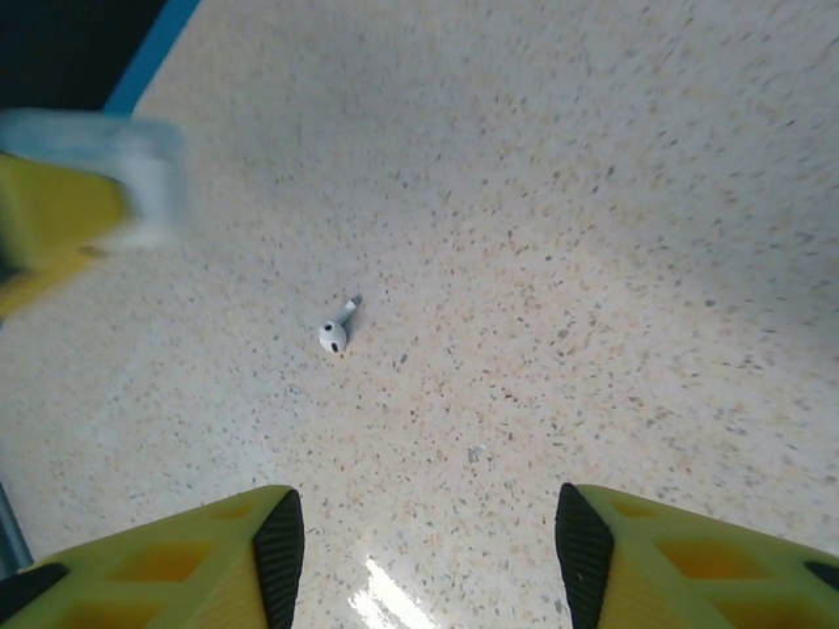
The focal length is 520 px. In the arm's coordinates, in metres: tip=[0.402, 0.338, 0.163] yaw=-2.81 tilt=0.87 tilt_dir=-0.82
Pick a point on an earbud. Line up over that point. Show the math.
Earbud: pixel (331, 334)
Where the gripper would land: (579, 493)
Offset right in the image ≈ -0.129 m
Offset up in the image ≈ 0.088 m
Image right, in the arm's axes = (cos(yaw), sin(yaw)) = (cos(-2.81), sin(-2.81)) = (-0.946, -0.326)
Image up, in the arm's axes = (-sin(yaw), cos(yaw)) = (0.326, -0.946)
Move = offset right * image right + offset up * image up = -0.129 * (-0.946, -0.326) + 0.088 * (0.326, -0.946) = (0.151, -0.041) m
Target = tip + move = (0.402, 0.338) + (0.151, -0.041) = (0.553, 0.297) m
Length of the move = sqrt(0.151^2 + (-0.041)^2) = 0.156 m
Lined up before the move (within 0.02 m)? 0.156 >= 0.02, so no
